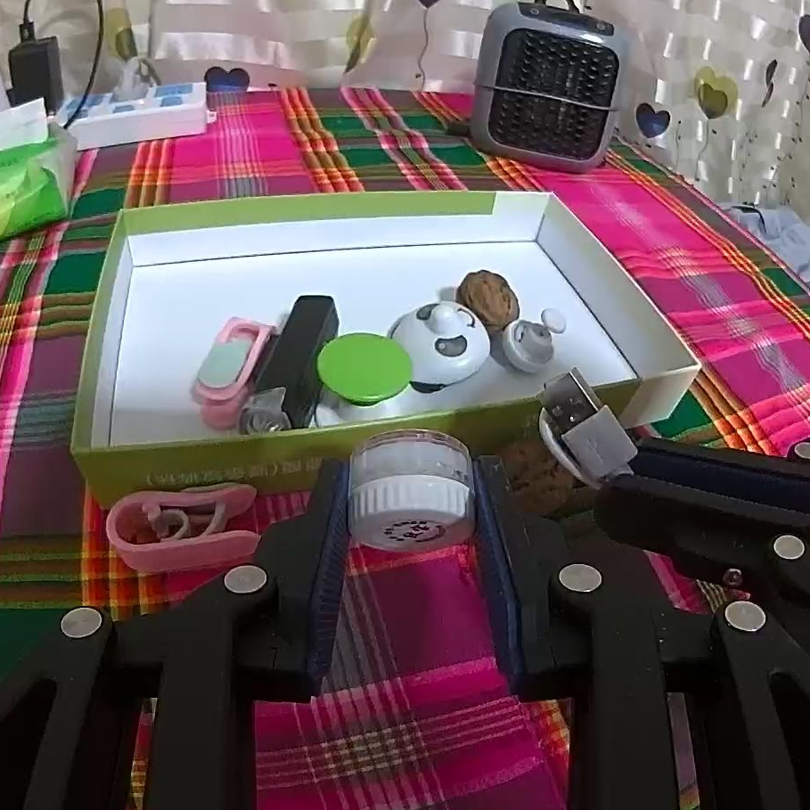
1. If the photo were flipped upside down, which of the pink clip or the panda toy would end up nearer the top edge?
The pink clip.
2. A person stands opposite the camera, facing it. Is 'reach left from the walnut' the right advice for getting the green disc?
No.
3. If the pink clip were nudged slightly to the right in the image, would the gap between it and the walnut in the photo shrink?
Yes.
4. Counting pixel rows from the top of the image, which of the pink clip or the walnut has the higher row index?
The pink clip.
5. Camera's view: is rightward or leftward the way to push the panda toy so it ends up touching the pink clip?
Leftward.
